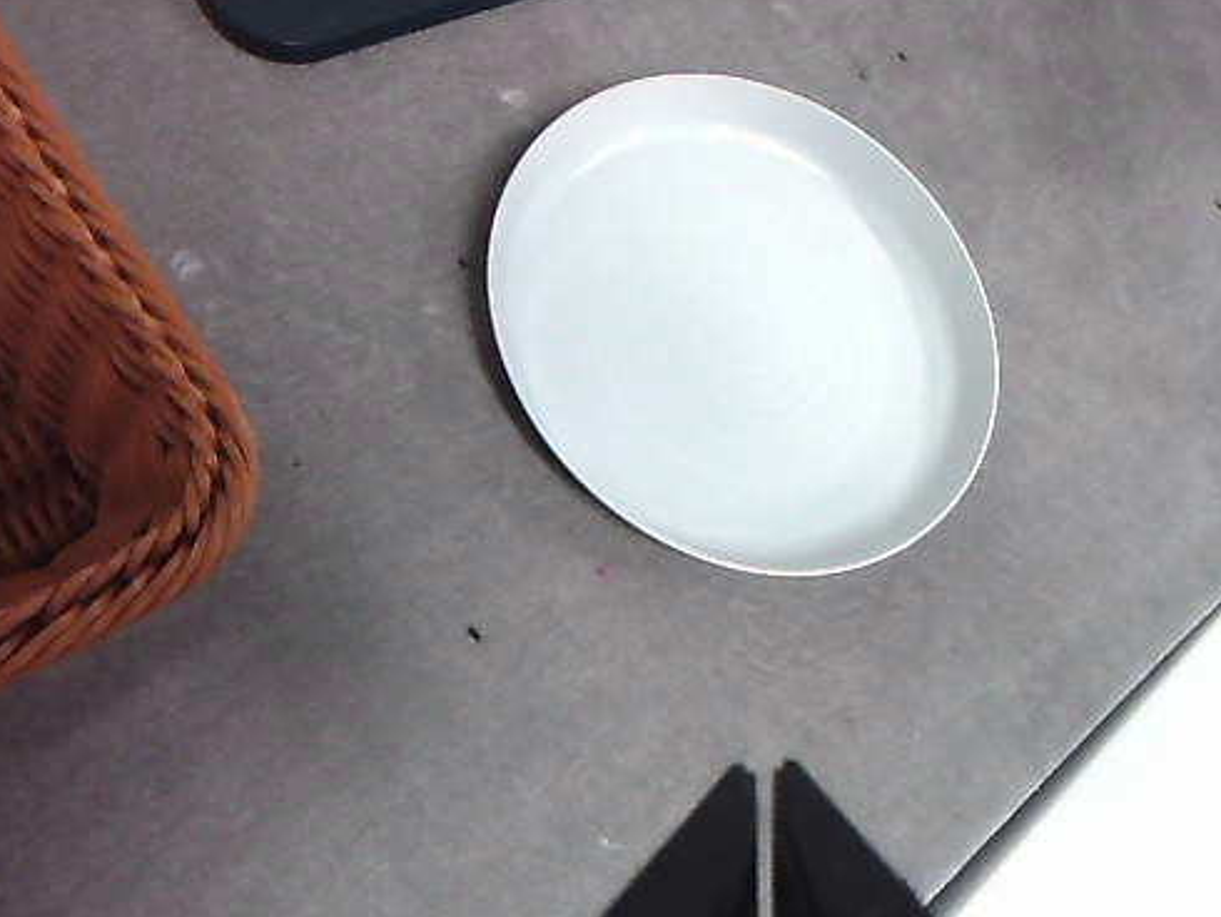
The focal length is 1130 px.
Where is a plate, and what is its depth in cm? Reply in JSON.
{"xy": [743, 330], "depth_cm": 39.9}
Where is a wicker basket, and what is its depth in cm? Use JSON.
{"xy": [103, 442], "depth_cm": 28.5}
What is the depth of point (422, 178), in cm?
37.2
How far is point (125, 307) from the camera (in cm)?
26.2
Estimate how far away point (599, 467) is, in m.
0.36
